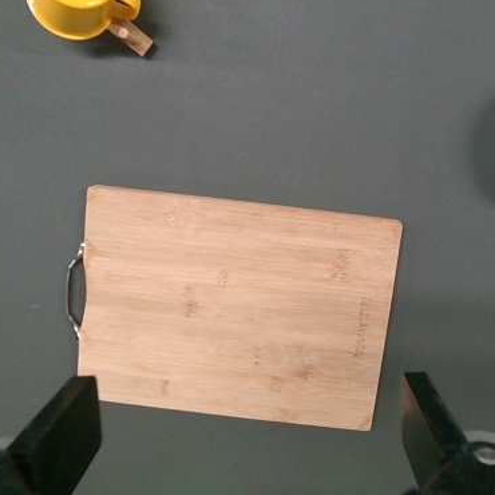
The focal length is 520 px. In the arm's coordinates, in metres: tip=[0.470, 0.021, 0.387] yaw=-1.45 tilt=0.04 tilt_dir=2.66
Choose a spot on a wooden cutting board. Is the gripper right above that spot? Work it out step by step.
Wooden cutting board: pixel (244, 309)
Where the gripper would land: (284, 226)
Offset right in the image ≈ -0.045 m
Offset up in the image ≈ -0.089 m
Image right, in the arm's axes = (cos(yaw), sin(yaw)) = (cos(-1.45), sin(-1.45)) = (0.121, -0.993)
Image up, in the arm's axes = (-sin(yaw), cos(yaw)) = (0.993, 0.121)
Move = offset right * image right + offset up * image up = -0.045 * (0.121, -0.993) + (-0.089) * (0.993, 0.121) = (-0.094, 0.034) m
Target = tip + move = (0.470, 0.021) + (-0.094, 0.034) = (0.376, 0.055) m
Length of the move = sqrt((-0.094)^2 + 0.034^2) = 0.100 m
Lined up (within 0.02 m)? 0.100 >= 0.02, so no
